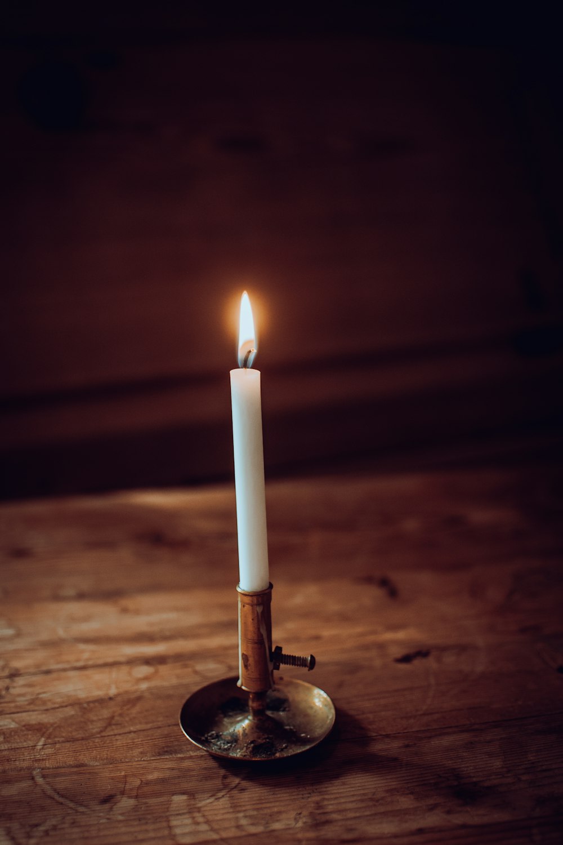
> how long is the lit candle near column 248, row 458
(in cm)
19.2 centimetres
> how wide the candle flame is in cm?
1.1 centimetres
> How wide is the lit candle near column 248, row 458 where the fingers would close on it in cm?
1.8 centimetres
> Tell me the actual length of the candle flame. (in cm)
5.0 centimetres
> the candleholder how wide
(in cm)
9.8 centimetres
